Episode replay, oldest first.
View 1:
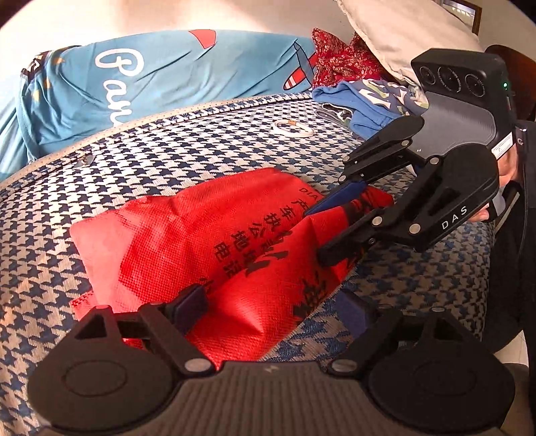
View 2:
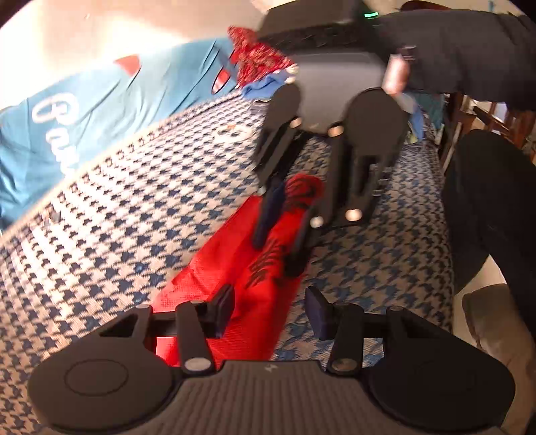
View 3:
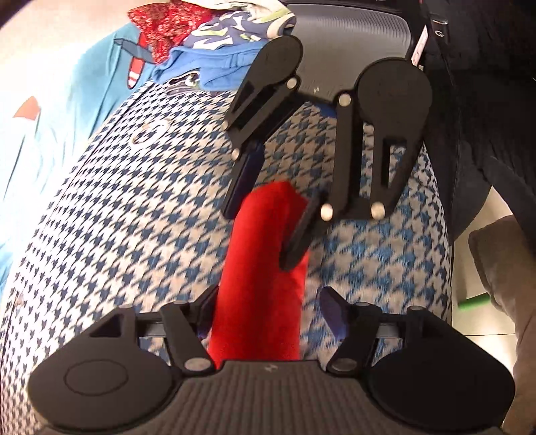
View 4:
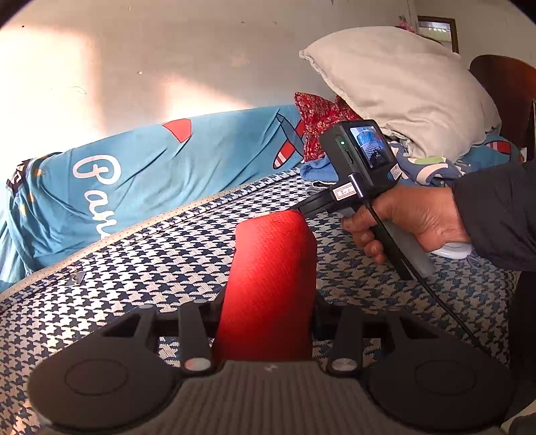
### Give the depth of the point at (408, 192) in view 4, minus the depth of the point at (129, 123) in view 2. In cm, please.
-19.0 cm

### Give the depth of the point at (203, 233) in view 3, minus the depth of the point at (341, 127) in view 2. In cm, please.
2.7 cm

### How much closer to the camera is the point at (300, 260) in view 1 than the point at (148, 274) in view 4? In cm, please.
14.2 cm

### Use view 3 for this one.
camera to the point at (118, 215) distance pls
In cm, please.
20.9 cm

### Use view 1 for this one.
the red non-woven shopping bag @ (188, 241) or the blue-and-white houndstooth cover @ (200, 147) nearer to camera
the red non-woven shopping bag

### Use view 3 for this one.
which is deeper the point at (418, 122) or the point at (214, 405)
the point at (418, 122)

